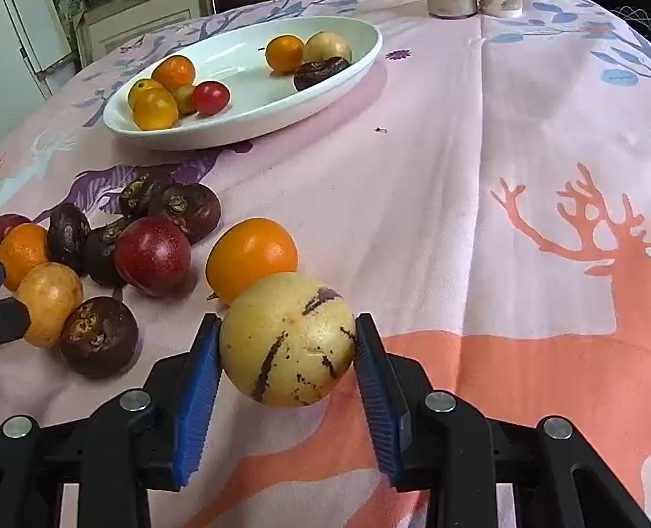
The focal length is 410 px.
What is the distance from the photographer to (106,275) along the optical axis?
7.67 inches

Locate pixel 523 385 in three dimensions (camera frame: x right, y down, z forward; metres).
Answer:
(0.070, 0.044, 0.126)

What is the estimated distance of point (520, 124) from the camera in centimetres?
22.4

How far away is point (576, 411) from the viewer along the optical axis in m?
0.11

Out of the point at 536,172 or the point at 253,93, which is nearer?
the point at 536,172

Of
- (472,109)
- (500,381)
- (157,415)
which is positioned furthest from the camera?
(472,109)

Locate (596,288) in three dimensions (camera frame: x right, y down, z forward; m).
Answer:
(0.115, 0.013, 0.144)

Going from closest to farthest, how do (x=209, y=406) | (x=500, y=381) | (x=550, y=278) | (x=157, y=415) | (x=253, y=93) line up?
(x=157, y=415)
(x=209, y=406)
(x=500, y=381)
(x=550, y=278)
(x=253, y=93)

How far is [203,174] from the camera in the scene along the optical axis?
25.7 centimetres

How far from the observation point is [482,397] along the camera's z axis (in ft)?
0.42

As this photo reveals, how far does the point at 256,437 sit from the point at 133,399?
0.07 m

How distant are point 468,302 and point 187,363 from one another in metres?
0.11

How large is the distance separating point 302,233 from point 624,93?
26.1 centimetres

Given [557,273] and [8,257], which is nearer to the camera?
[557,273]

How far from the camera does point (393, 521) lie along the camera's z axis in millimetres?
105

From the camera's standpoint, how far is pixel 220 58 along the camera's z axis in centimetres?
39.7

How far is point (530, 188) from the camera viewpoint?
0.623 ft

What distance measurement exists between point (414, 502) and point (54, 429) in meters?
0.10

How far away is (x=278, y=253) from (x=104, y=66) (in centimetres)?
64.9

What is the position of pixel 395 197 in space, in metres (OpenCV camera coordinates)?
(0.037, -0.034, 0.207)

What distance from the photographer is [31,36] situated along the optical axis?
3.431 ft

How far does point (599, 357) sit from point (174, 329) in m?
0.18

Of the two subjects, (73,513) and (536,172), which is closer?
(73,513)
